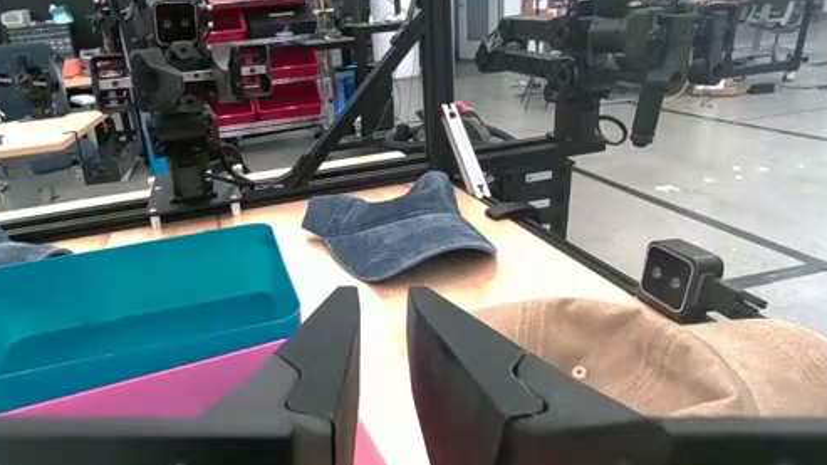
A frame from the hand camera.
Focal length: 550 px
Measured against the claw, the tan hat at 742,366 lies right.
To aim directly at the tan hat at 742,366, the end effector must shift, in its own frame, down.
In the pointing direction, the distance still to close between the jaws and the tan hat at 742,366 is 15 cm.
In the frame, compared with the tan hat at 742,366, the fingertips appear higher.
